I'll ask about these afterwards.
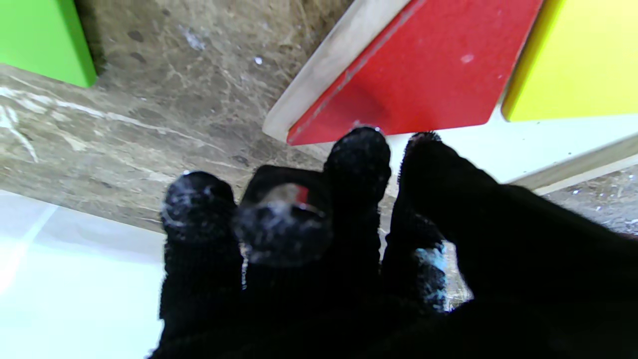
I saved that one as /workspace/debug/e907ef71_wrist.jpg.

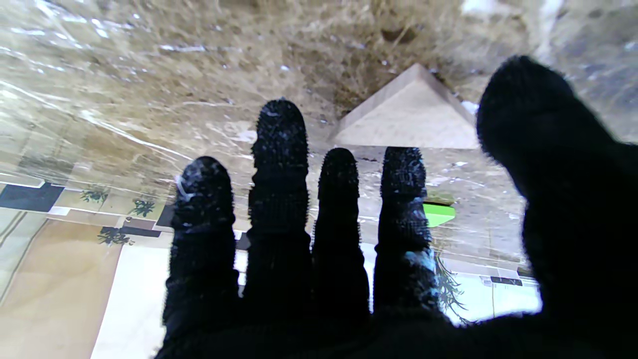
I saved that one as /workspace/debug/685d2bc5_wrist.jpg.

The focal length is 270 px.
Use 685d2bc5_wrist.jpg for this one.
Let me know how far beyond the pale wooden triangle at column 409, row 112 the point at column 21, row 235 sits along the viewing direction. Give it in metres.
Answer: Roughly 0.262 m
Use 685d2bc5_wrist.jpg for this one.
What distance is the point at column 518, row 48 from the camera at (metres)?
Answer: Roughly 0.081 m
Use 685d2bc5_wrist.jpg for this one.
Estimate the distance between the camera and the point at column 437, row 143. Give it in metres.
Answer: Roughly 0.123 m
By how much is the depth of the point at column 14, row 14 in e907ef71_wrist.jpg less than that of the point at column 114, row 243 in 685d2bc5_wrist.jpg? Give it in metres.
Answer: 0.285 m
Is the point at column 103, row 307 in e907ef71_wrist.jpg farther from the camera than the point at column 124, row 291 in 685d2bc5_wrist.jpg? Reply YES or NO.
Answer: NO
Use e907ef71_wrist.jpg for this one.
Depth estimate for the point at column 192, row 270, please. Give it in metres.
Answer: Roughly 0.088 m
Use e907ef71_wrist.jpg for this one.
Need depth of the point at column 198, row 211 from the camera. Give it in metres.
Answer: Roughly 0.087 m
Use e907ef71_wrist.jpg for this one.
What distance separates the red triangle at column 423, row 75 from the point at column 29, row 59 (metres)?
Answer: Roughly 0.177 m
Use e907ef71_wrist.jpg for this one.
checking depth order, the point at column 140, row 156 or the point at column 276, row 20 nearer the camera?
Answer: The point at column 276, row 20
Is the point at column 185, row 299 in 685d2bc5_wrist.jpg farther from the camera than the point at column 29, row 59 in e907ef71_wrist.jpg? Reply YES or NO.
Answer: NO
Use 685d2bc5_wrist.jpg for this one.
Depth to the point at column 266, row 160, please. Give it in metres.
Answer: Roughly 0.093 m
